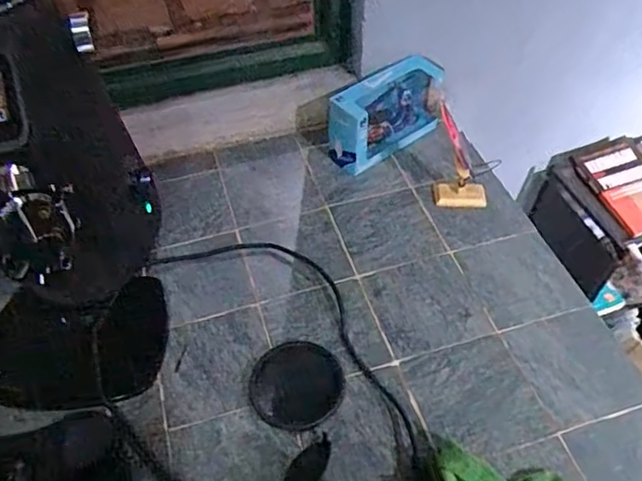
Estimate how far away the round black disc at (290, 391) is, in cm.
72.0
